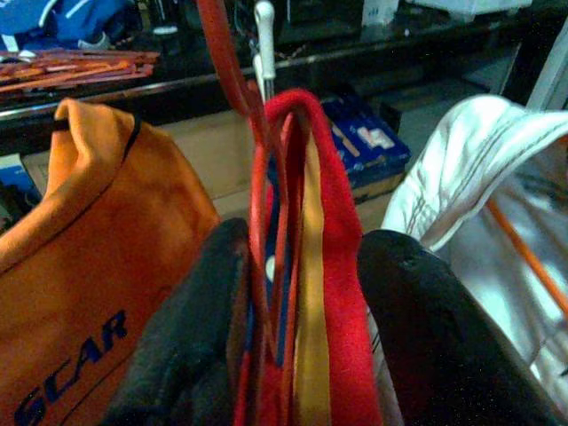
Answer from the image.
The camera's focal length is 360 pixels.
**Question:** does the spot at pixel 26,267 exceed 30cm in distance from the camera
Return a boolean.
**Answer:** false

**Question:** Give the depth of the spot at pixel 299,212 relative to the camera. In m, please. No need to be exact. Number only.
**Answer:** 0.15

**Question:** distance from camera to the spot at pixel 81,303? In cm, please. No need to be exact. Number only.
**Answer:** 20

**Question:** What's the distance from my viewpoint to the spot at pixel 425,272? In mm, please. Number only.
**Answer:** 73

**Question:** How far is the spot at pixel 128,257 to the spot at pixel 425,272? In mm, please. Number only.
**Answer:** 204

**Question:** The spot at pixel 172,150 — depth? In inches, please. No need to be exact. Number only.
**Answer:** 10

